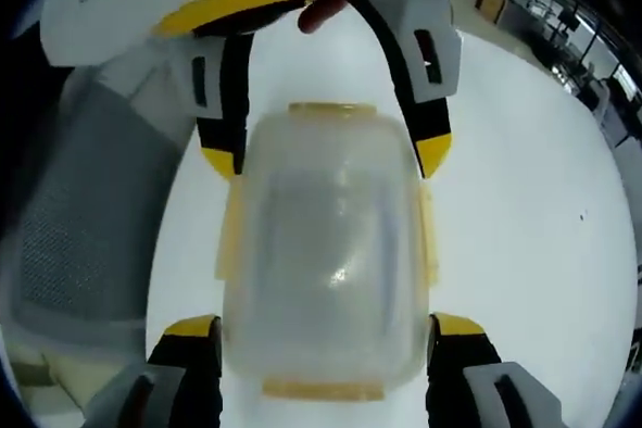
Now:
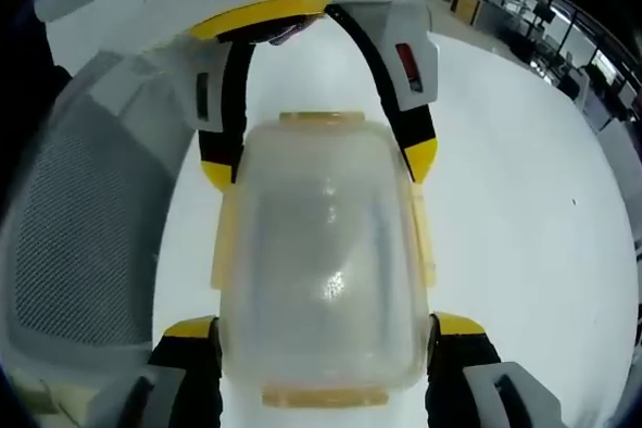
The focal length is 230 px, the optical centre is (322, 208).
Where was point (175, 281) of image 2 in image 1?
[176, 267]
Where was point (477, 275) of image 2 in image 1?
[479, 284]
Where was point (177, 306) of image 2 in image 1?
[178, 293]
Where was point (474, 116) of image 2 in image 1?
[491, 118]
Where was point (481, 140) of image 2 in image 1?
[497, 143]
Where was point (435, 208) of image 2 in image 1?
[442, 211]
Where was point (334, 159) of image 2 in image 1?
[338, 154]
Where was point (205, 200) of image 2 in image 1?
[210, 188]
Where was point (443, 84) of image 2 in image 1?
[463, 82]
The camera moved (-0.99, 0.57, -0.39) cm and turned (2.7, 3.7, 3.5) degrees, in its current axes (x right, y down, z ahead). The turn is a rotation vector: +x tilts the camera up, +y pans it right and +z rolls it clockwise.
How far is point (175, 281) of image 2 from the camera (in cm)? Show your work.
Match in image 1: (176, 267)
Lens distortion: too large to triangulate
Depth by eye ~ 17.3 cm
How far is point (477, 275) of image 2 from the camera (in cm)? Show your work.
Match in image 1: (479, 284)
Lens distortion: too large to triangulate
Depth by eye ~ 17.5 cm
